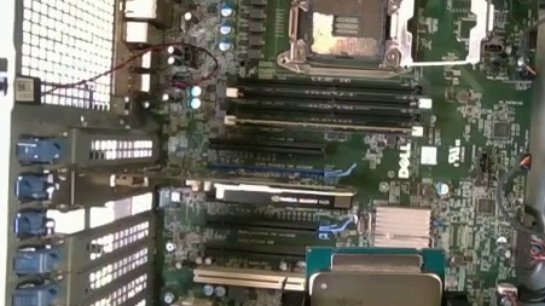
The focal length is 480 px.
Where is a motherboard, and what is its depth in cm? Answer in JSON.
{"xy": [346, 108], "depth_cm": 36.6}
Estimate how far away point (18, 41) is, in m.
0.230
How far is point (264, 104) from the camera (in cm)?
36.4
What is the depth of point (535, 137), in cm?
37.6
